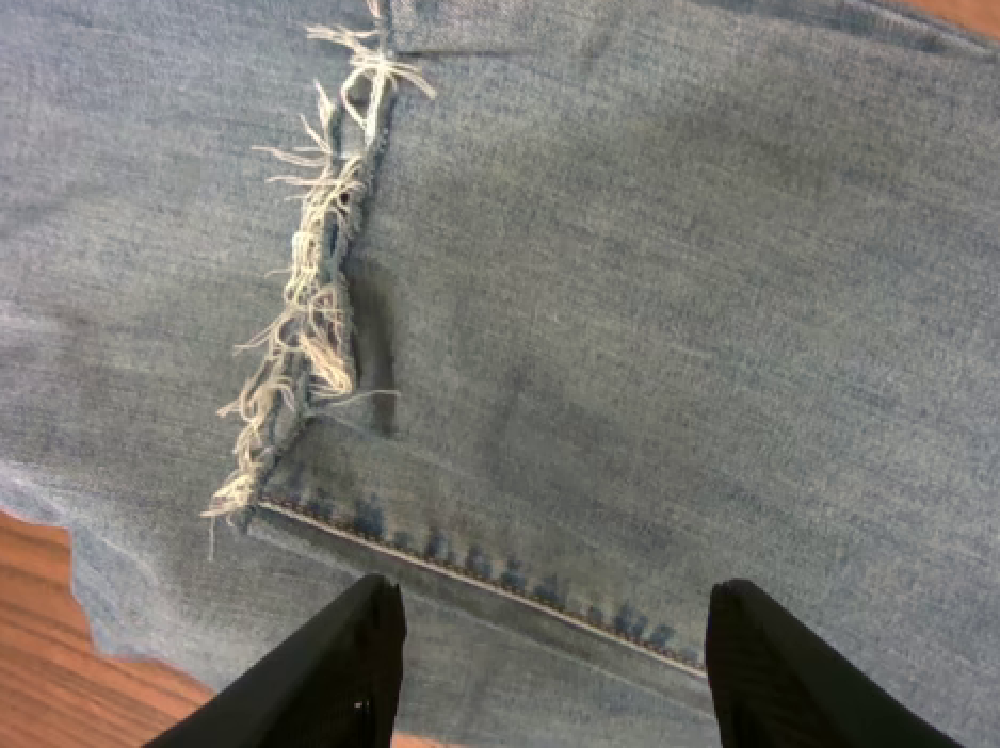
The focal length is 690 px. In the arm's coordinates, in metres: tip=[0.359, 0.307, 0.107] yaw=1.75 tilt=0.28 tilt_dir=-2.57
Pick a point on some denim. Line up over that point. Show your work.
Denim: at (794, 267)
Going straight down, the gripper lands at: (594, 413)
Error right in the image ~ 0.055 m
Error up in the image ~ 0.044 m
Image right, in the arm's axes = (cos(yaw), sin(yaw)) = (cos(1.75), sin(1.75)) = (-0.178, 0.984)
Image up, in the arm's axes = (-sin(yaw), cos(yaw)) = (-0.984, -0.178)
Move = error right * image right + error up * image up = 0.055 * (-0.178, 0.984) + 0.044 * (-0.984, -0.178) = (-0.053, 0.046) m
Goal = tip + move = (0.359, 0.307) + (-0.053, 0.046) = (0.306, 0.353) m
Length of the move = sqrt((-0.053)**2 + 0.046**2) = 0.070 m
Lined up before the move (within 0.02 m)? 0.070 >= 0.02, so no
